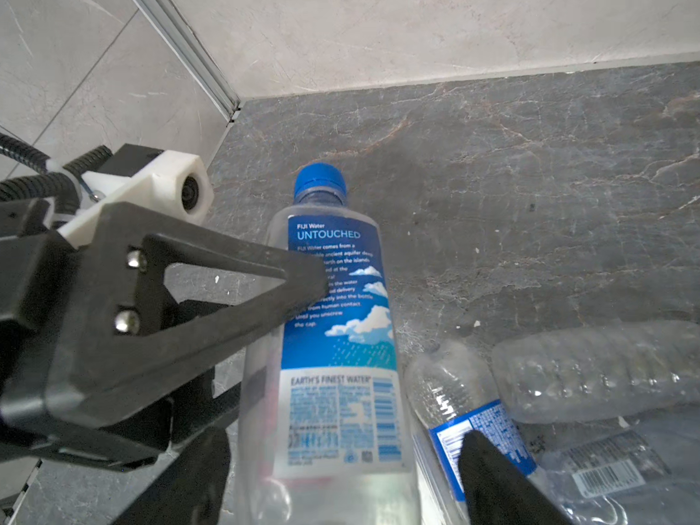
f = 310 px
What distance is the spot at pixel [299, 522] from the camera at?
82 mm.
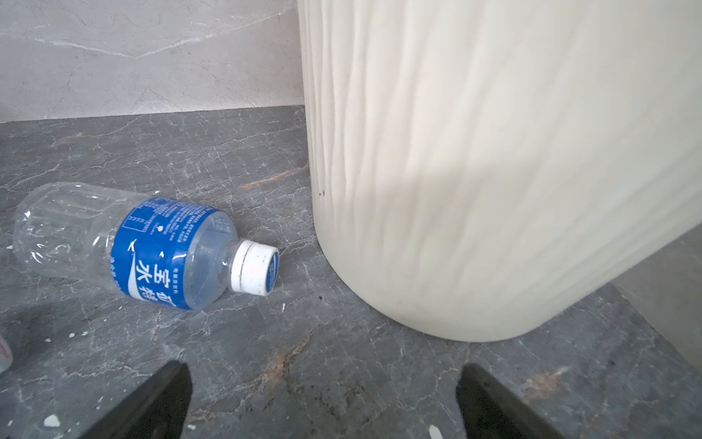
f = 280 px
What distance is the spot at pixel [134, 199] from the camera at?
166 mm.
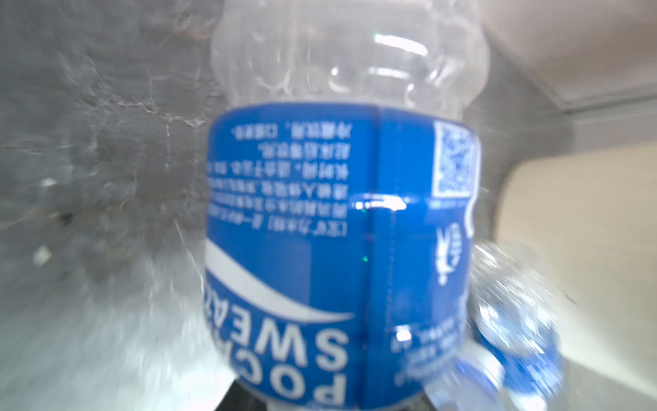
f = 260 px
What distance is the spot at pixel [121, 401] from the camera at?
111 mm.
